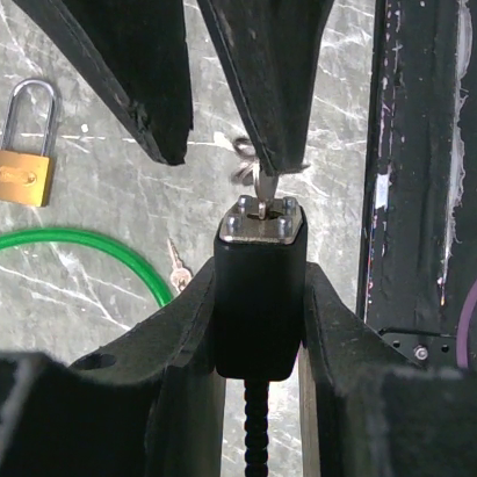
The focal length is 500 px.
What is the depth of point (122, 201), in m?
0.45
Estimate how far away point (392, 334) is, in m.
0.42
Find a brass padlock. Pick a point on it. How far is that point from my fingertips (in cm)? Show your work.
Where the fingertips would meet: pixel (269, 271), depth ≈ 14.9 cm
Brass padlock: pixel (19, 171), depth ≈ 44.5 cm
Ahead = object depth - fingertip depth = 44.5 - 14.9 = 29.6 cm
Right of the fingertips ≈ -23.6 cm
Down from the fingertips ≈ -5.4 cm
Straight-line distance = √(ahead² + right² + down²) = √(29.6² + (-23.6)² + (-5.4)²) = 38.2 cm
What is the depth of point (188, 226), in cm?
44.6
